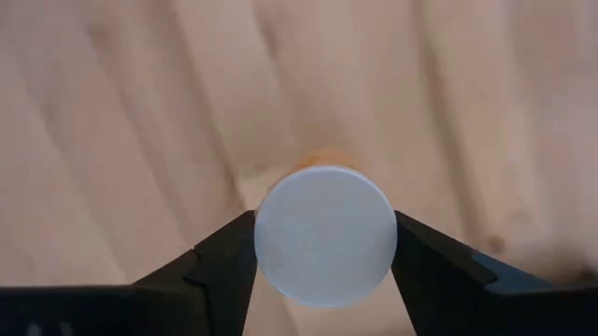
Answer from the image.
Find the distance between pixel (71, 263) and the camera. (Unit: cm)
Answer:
around 18.6 cm
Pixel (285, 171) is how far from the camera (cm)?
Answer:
around 18.2 cm
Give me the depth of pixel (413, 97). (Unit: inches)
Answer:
around 7.0 in
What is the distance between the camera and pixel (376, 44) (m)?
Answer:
around 0.171 m
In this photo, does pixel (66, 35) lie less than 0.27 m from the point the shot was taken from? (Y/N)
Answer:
Y
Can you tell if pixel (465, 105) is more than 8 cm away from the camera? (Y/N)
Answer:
Y
